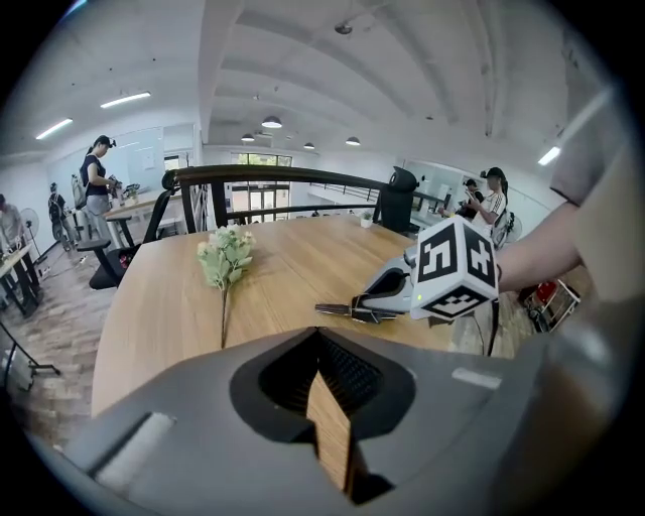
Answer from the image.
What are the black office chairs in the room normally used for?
They are normally used for sitting on while working at a desk or table.
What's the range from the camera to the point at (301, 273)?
40.6 cm
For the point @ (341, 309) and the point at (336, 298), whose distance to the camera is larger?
The point at (336, 298)
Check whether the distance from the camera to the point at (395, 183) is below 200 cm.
Yes
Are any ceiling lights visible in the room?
Yes, several lights are visible on the ceiling.
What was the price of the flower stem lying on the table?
The photo cannot show its price.
